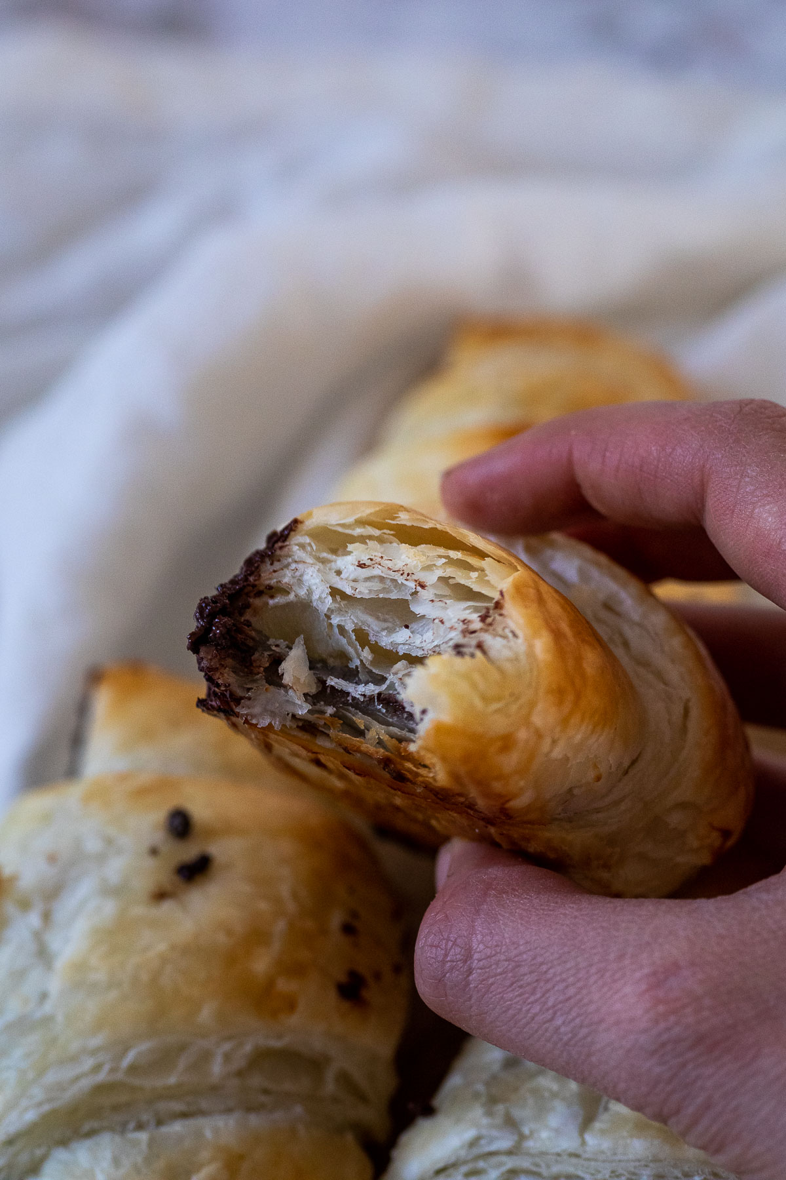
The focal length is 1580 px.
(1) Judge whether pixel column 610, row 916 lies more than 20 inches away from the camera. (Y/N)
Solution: N
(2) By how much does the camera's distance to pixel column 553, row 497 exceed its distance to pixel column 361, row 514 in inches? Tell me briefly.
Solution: About 1.7 inches.
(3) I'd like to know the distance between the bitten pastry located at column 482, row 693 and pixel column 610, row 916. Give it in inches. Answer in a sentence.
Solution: My estimate is 1.3 inches.
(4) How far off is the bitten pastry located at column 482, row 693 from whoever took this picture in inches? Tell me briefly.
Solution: Depth: 7.6 inches.
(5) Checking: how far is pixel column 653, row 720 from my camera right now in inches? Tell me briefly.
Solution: 8.8 inches from the camera.
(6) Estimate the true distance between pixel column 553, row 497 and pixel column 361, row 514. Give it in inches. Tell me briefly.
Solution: ~2.1 inches
